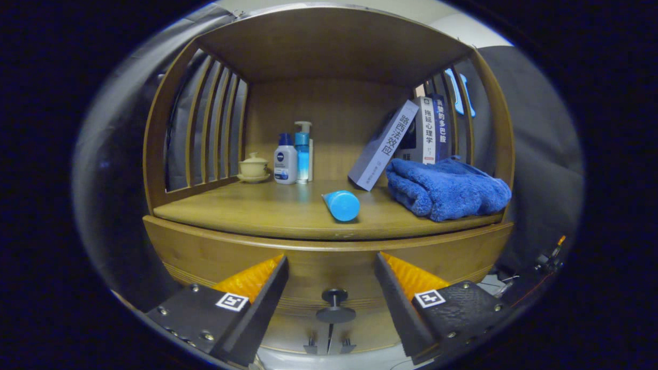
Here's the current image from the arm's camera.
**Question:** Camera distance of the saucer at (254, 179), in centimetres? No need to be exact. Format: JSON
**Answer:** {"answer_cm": 42}

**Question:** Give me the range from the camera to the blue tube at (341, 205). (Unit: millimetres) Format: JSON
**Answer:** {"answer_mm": 175}

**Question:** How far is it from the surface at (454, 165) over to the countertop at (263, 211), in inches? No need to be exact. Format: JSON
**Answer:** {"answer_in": 14}

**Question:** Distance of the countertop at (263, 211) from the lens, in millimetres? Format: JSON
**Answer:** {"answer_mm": 210}

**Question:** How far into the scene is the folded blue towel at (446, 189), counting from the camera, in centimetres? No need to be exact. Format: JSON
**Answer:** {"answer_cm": 17}

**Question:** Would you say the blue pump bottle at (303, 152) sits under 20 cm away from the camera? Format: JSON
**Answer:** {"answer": false}

